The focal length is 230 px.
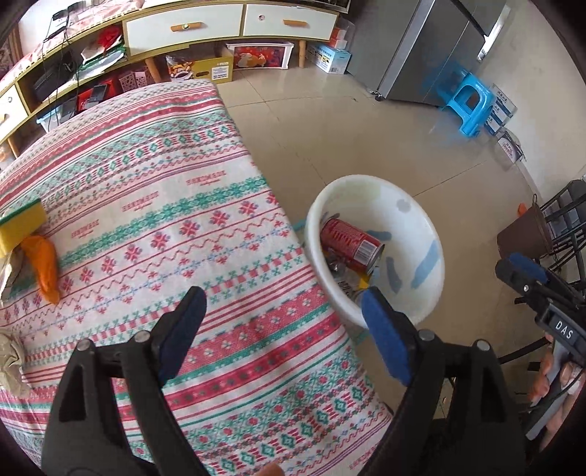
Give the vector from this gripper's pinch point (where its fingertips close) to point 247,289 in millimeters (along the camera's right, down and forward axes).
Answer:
(-28, 12, 42)

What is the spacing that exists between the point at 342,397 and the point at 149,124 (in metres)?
0.358

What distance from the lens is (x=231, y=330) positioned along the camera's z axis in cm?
15.3

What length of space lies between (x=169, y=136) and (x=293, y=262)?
20.0cm

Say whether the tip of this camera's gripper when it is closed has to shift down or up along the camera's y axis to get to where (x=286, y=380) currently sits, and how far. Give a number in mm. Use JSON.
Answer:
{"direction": "down", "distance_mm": 80}

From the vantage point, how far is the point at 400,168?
0.771 meters

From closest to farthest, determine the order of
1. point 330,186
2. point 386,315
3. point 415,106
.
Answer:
point 386,315 < point 330,186 < point 415,106

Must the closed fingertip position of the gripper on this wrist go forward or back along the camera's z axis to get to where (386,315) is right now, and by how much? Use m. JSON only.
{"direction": "back", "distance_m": 0.048}

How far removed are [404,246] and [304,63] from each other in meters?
1.266

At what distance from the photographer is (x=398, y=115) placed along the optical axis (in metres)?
0.988

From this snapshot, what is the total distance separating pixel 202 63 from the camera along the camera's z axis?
0.691 m

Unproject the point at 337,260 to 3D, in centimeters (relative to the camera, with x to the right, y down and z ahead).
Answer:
(7.3, 4.0, 29.6)

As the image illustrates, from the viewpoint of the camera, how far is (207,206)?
0.197 m

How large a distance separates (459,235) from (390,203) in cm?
68.3

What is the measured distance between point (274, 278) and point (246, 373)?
8.0 centimetres

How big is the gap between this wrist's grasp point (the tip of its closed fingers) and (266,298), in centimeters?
4.9

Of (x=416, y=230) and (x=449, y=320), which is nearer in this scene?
(x=416, y=230)

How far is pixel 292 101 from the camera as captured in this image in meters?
0.828

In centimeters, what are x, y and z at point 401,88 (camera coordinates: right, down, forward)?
(63.6, -76.2, 91.3)

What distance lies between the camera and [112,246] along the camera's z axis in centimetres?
16.0

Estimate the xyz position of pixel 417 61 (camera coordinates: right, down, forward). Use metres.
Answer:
(0.681, -0.855, 0.743)

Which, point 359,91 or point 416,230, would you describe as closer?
point 416,230

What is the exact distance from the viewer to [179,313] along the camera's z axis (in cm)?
8.1

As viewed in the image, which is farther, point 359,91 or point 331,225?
point 359,91

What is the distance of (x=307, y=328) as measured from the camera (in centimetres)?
16.8

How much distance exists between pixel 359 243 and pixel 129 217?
26.6 centimetres

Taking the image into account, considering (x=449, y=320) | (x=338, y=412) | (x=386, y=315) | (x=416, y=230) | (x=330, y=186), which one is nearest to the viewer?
(x=386, y=315)
